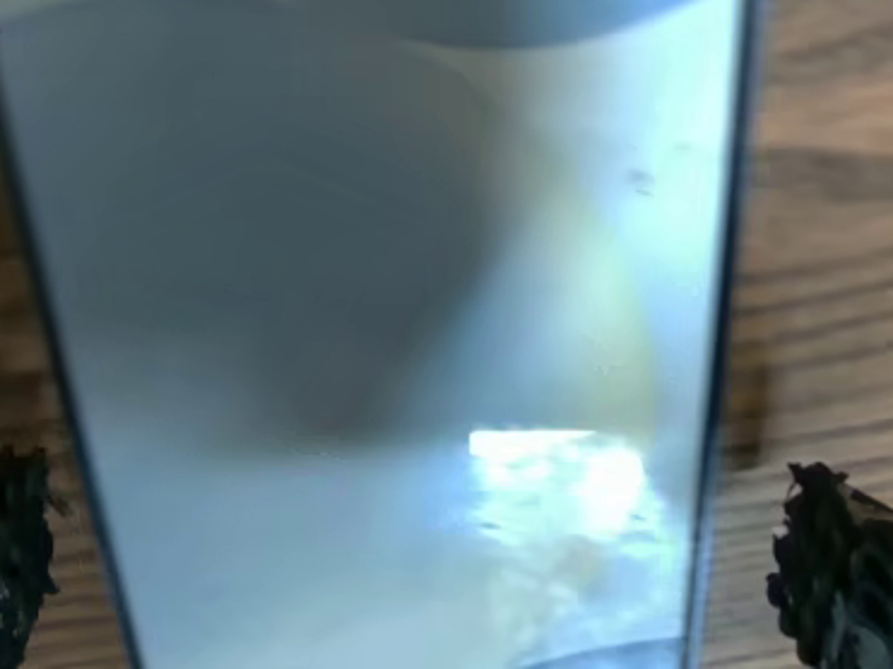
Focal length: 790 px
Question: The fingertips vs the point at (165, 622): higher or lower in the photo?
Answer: higher

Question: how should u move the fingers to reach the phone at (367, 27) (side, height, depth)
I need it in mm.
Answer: left by 5 mm, up by 56 mm, forward by 12 mm

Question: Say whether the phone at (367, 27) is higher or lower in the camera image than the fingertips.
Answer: higher

